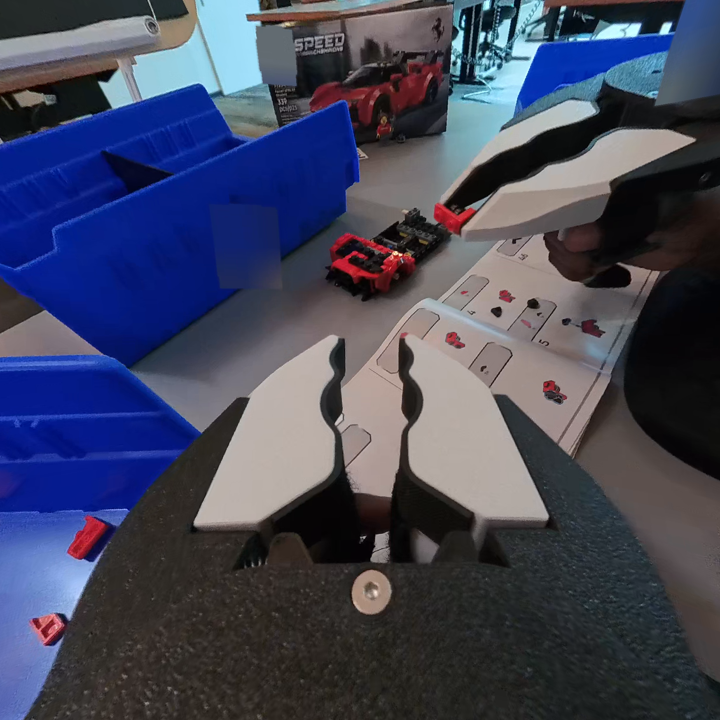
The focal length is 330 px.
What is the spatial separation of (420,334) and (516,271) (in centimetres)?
12.2

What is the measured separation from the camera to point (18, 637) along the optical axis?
0.145 m

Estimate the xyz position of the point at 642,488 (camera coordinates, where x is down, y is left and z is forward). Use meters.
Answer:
(0.064, -0.140, 0.158)

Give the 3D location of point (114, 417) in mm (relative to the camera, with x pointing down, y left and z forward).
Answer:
(21, 90, 126)

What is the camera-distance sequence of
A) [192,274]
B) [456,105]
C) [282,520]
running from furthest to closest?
1. [456,105]
2. [192,274]
3. [282,520]

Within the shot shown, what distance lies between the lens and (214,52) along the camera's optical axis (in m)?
3.847

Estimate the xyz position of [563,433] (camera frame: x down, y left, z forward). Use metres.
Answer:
(0.040, -0.112, 0.177)

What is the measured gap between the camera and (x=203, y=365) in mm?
248

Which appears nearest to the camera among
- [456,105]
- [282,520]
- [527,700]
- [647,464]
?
[527,700]

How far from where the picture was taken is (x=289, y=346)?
0.823ft

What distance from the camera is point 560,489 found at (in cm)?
6.6

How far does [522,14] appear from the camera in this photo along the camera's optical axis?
3750 mm

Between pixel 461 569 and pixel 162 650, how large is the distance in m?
0.043

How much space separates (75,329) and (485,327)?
0.262 metres

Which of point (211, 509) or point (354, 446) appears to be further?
point (354, 446)

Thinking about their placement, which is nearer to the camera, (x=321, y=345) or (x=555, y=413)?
(x=321, y=345)

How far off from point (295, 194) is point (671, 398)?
0.307m

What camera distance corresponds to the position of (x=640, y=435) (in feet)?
0.576

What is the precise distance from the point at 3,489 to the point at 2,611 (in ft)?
0.171

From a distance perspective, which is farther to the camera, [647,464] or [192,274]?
[192,274]

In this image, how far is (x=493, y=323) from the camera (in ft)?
0.798

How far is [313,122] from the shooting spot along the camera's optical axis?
0.897 feet

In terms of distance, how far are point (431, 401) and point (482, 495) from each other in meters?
0.030
